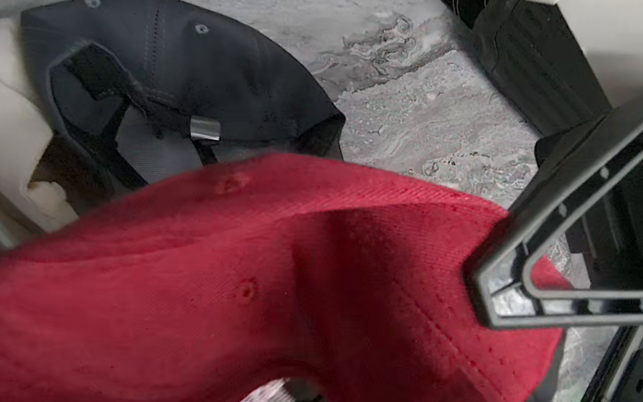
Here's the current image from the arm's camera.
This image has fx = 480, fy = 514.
Tell me the distance between pixel (213, 72) and pixel (369, 115).
[A] 17.1 cm
[B] 24.5 cm
[A] 17.1 cm
Which one's further back, pixel (428, 271) or pixel (506, 117)?
[A] pixel (506, 117)
[B] pixel (428, 271)
[A] pixel (506, 117)
i need the depth for pixel (369, 115)
[A] 52.5 cm
[B] 88.5 cm
[A] 52.5 cm
Checking: how far is pixel (452, 77) from my camera right now?
[A] 34.6 cm
[B] 20.8 cm
[C] 57.6 cm
[D] 95.7 cm
[C] 57.6 cm
From where this photo was taken, how far away is pixel (169, 83)?
[A] 19.6 cm
[B] 40.2 cm
[B] 40.2 cm
